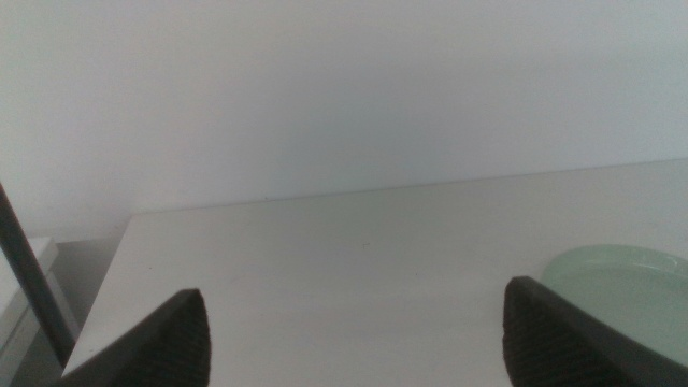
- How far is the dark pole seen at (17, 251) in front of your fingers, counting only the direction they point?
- 238 millimeters
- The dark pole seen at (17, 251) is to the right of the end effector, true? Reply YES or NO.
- NO
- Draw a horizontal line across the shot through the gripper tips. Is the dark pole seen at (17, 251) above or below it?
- above
